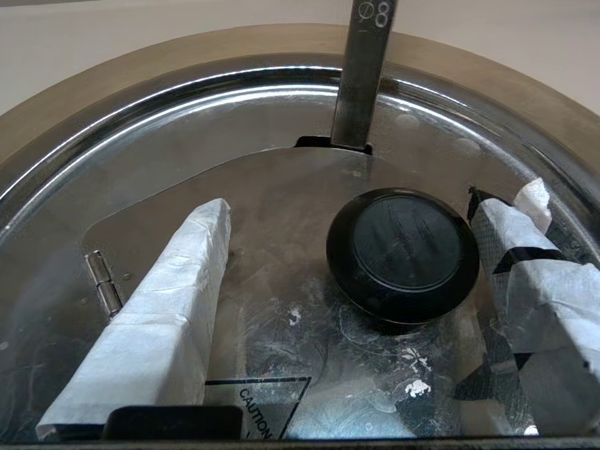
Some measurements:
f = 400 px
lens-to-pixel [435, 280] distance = 0.110 metres
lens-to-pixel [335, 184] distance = 0.153 metres
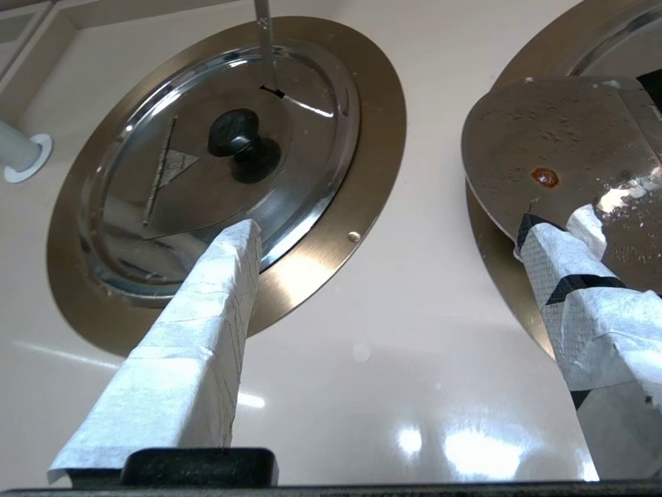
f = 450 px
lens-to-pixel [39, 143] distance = 0.467 metres
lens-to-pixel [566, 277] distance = 0.093 metres
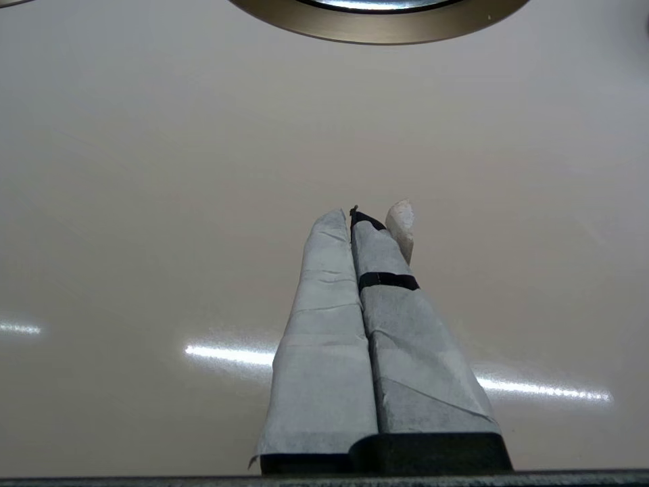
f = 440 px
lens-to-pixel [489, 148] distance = 0.268 metres
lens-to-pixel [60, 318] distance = 0.213 metres
